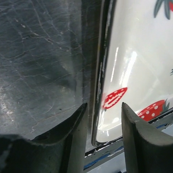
How far forward, along the gripper's axis, is the tray seen at (104, 108) from the tips of the jaws? I need it in mm. Number only.
21

